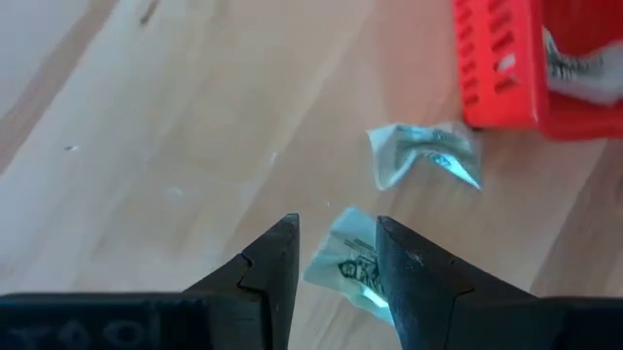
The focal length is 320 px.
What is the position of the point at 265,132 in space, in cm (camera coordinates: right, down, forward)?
(-2.0, -1.9, 13.2)

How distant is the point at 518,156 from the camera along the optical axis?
0.147 meters

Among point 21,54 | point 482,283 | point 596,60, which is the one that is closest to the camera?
point 482,283

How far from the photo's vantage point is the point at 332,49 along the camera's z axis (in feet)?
0.444

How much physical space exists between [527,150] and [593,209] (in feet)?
0.152

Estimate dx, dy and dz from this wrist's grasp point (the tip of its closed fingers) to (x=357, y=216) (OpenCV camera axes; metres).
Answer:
(0.008, -0.003, 0.020)

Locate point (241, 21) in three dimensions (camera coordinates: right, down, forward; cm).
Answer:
(-3.0, -6.5, 13.0)

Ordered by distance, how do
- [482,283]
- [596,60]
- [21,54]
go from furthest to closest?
[596,60]
[21,54]
[482,283]

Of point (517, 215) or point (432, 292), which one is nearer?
point (432, 292)

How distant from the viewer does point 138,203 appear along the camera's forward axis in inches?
4.94

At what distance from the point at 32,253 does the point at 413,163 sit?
0.158 metres

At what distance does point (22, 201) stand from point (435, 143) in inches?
6.48

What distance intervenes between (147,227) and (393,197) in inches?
4.08

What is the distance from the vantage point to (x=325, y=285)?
13.0cm

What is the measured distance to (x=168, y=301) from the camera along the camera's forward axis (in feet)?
0.115

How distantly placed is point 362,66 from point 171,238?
108 millimetres

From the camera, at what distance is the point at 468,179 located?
0.456 feet

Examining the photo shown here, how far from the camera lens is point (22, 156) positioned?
120mm

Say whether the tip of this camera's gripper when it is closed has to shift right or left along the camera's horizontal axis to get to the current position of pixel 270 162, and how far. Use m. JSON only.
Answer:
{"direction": "left", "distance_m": 0.028}

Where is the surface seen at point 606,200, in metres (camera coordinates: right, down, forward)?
(0.145, 0.011, 0.154)

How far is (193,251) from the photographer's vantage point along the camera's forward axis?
0.128 m

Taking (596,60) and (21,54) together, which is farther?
(596,60)

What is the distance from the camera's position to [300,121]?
13.4 centimetres

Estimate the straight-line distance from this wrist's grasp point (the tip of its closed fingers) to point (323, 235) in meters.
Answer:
0.027

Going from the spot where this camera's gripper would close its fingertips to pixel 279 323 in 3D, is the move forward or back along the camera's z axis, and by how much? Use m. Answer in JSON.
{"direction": "back", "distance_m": 0.035}

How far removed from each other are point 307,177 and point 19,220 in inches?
4.42
